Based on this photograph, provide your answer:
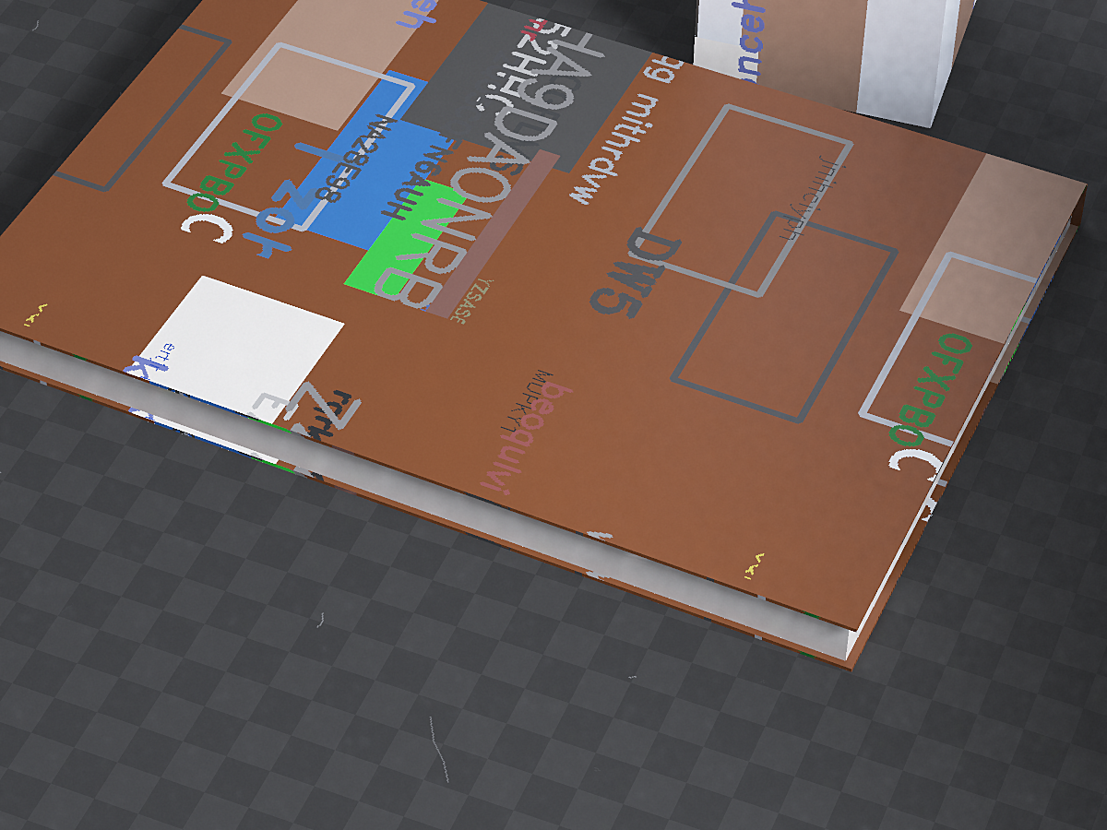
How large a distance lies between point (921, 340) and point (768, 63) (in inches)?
4.15

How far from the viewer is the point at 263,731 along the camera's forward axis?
2.156 feet

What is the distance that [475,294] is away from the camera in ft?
2.38

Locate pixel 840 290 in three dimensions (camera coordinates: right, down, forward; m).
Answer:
(0.066, -0.029, 0.729)

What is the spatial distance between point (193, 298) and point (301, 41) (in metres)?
0.09

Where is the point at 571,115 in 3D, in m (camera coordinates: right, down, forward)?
(0.004, -0.073, 0.770)

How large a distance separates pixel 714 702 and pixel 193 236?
0.570 ft

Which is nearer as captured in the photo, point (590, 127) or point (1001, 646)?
point (1001, 646)

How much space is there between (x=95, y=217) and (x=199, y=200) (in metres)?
0.03

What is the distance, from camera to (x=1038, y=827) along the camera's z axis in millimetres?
642

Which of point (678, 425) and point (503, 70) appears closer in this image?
point (678, 425)

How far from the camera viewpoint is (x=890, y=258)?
73.6cm

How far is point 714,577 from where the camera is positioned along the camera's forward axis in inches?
26.32

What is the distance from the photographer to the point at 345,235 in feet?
2.43

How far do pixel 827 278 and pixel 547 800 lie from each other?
15.4cm

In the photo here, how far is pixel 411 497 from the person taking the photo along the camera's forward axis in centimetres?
69.7

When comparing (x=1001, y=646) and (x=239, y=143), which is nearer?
(x=1001, y=646)

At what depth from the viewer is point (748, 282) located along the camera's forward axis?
2.396ft

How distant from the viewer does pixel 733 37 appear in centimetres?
78.7

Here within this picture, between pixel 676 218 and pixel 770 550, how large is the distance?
0.10 metres

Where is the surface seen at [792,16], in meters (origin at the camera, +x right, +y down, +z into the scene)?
(0.059, -0.098, 0.777)
